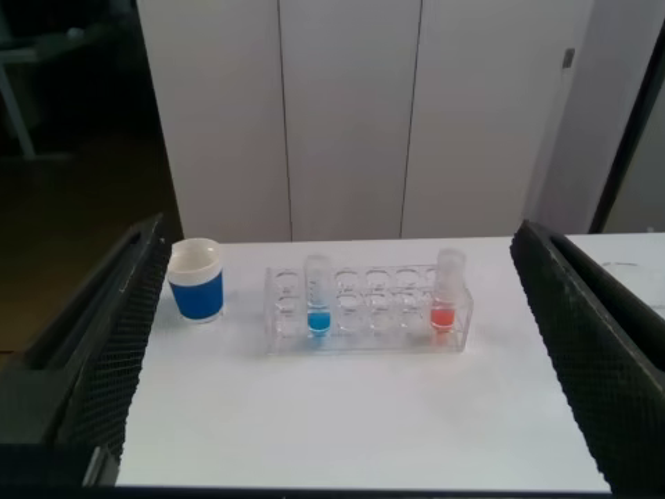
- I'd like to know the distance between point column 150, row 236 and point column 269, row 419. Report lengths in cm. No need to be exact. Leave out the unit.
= 41
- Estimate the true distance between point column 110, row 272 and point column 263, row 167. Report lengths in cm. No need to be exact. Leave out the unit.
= 141
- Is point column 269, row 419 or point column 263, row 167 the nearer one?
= point column 269, row 419
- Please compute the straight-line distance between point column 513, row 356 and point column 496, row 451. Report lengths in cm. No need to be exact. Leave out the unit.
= 13
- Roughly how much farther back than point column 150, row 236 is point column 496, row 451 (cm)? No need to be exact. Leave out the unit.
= 34
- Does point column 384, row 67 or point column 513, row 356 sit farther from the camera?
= point column 384, row 67
